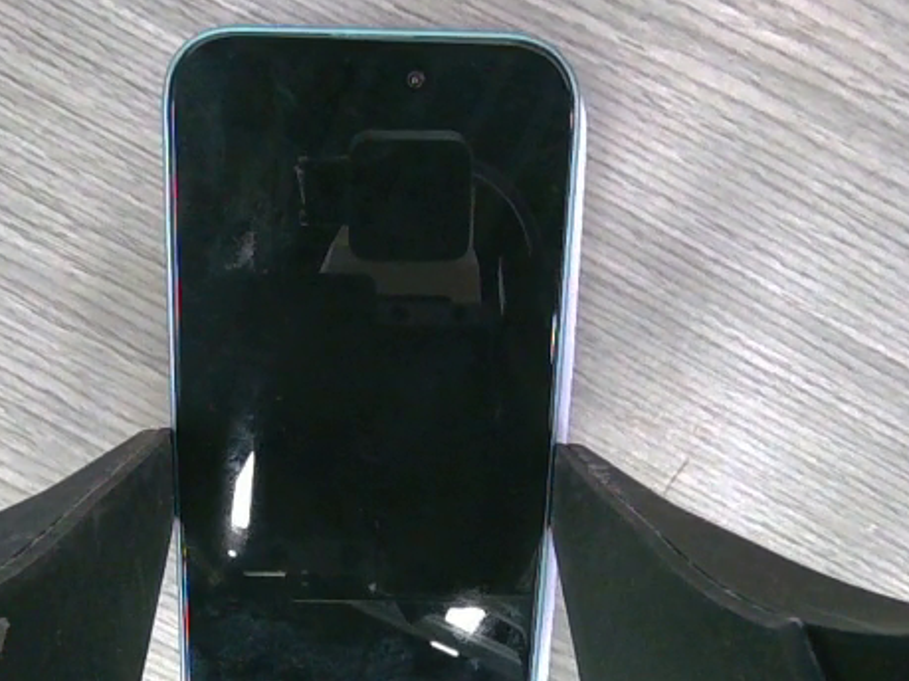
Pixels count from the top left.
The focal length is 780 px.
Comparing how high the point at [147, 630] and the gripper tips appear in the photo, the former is lower.
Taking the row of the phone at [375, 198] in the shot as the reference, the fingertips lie below it.
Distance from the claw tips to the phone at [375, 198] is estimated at 2 inches.
